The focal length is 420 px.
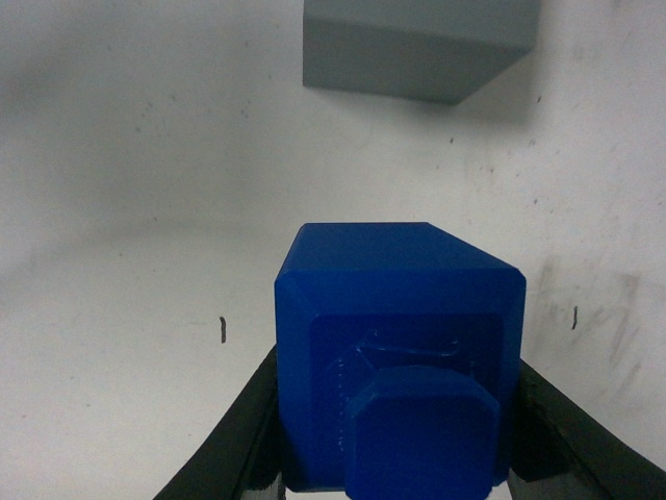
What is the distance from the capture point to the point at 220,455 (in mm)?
65

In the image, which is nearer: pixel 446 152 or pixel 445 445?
pixel 445 445

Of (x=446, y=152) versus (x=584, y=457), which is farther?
(x=446, y=152)

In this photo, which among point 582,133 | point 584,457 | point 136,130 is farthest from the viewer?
point 582,133

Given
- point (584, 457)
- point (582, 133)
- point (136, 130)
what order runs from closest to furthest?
point (584, 457), point (136, 130), point (582, 133)

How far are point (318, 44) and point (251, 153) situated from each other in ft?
0.239

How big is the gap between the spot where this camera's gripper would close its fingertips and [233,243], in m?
0.144

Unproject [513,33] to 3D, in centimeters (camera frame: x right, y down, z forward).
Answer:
(6.7, -8.3, 15.3)

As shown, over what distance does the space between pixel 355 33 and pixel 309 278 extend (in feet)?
0.407

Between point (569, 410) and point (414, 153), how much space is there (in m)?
0.181

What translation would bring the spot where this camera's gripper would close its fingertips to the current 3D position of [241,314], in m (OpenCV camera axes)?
(-0.059, 0.010, 0.131)

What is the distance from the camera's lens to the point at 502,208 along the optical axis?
241mm

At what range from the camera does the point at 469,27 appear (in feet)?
0.497

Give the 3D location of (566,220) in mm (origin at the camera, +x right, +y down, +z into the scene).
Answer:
(139, -21, 246)

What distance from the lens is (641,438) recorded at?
25.9 cm

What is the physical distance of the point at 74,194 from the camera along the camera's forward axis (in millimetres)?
215

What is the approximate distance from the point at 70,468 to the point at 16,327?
0.279 feet

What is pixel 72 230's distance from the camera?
21.7 cm

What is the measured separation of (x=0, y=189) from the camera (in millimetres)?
212

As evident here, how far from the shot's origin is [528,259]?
245 mm

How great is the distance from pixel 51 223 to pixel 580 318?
1.003 feet

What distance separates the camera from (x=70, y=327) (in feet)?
0.729

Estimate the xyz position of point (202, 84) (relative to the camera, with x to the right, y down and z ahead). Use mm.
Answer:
(-69, -89, 216)

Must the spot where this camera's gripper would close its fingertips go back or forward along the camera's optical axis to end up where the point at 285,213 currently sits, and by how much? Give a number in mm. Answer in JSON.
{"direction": "forward", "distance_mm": 127}

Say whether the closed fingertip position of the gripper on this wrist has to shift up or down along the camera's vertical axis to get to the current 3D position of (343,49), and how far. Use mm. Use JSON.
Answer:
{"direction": "up", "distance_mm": 108}

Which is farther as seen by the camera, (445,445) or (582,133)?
(582,133)
